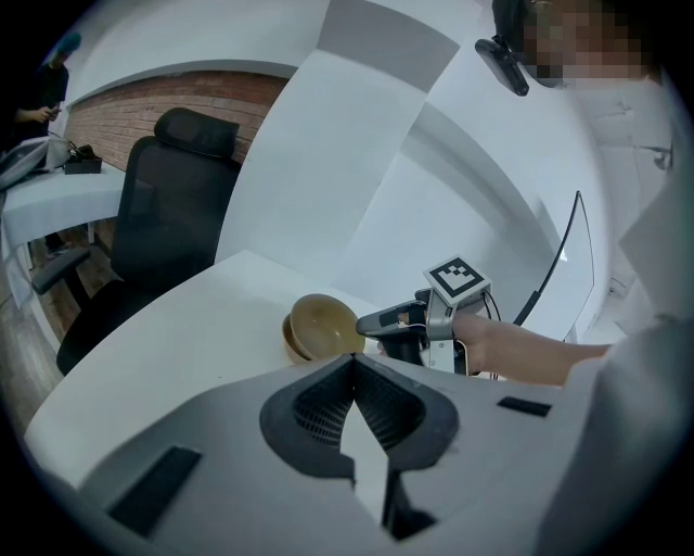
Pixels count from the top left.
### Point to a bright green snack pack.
no bright green snack pack visible

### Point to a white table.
(196, 315)

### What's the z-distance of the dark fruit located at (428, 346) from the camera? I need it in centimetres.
no dark fruit visible

